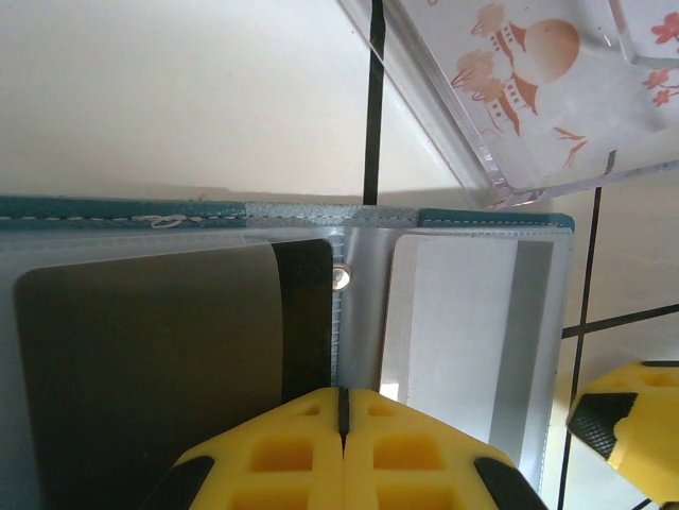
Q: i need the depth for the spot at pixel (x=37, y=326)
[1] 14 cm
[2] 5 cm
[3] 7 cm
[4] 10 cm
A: [3] 7 cm
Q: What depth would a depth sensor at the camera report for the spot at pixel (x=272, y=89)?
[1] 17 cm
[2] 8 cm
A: [2] 8 cm
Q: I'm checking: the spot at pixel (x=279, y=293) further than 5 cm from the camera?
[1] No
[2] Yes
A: [2] Yes
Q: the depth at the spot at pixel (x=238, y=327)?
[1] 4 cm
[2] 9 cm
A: [2] 9 cm
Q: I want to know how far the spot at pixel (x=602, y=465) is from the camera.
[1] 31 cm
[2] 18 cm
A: [2] 18 cm
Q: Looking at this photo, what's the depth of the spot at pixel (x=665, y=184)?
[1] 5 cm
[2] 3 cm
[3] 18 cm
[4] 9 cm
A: [3] 18 cm
